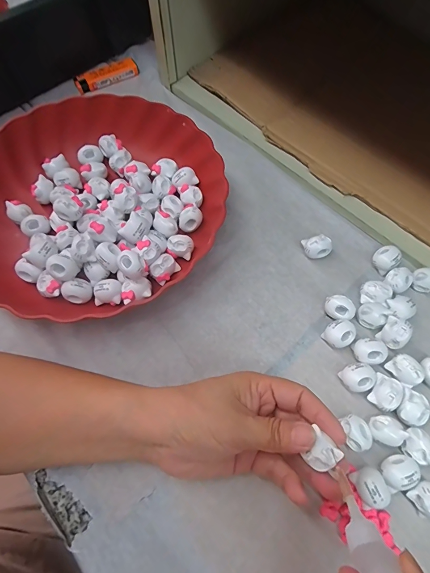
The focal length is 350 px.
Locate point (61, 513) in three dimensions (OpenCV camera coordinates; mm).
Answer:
(-112, 166, 255)

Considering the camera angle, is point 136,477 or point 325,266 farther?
point 325,266

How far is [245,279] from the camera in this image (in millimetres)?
329

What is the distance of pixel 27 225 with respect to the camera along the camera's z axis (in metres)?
0.333

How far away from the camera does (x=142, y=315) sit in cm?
31.4

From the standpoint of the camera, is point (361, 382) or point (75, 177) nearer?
point (361, 382)

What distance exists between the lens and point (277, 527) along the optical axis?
247 millimetres

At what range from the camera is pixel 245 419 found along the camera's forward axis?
0.739 feet

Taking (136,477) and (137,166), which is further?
(137,166)

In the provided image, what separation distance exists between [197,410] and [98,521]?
0.386 ft

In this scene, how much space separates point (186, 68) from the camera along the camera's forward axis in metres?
0.441

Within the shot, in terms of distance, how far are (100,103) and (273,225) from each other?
227mm

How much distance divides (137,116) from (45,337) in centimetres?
25.3

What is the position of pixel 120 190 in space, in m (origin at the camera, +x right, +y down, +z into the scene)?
(-0.088, -0.090, 0.326)

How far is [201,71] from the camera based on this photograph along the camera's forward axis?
44.2 centimetres

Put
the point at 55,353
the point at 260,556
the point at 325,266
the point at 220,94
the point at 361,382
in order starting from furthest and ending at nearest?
1. the point at 220,94
2. the point at 325,266
3. the point at 55,353
4. the point at 361,382
5. the point at 260,556

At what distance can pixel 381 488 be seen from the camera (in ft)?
0.791

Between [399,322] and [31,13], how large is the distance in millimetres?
480

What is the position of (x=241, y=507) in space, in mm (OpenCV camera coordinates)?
(19, 160, 252)

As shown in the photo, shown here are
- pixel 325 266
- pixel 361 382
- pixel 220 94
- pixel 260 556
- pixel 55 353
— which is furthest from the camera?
pixel 220 94

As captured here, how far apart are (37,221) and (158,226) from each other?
11.5 cm

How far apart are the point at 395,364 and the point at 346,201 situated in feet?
0.558

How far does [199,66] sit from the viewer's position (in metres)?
0.450
